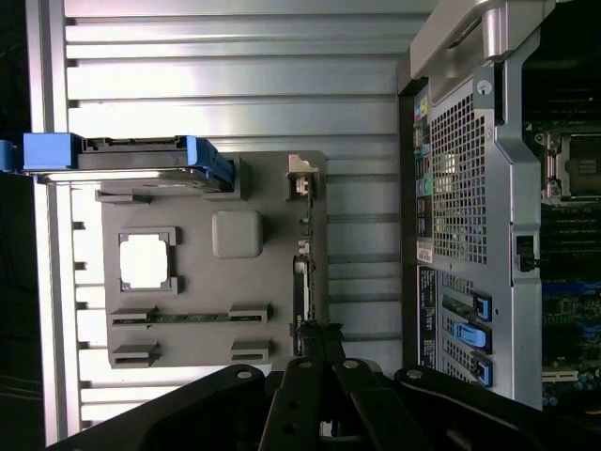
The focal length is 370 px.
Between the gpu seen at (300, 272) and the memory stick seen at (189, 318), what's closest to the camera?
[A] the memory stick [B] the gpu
B

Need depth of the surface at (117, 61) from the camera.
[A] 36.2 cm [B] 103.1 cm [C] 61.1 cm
A

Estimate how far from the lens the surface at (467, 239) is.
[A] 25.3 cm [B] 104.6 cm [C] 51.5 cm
A

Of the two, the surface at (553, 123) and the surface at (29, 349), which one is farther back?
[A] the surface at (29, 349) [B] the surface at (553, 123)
A

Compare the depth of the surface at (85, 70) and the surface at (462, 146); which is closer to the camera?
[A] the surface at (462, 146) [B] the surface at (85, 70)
A

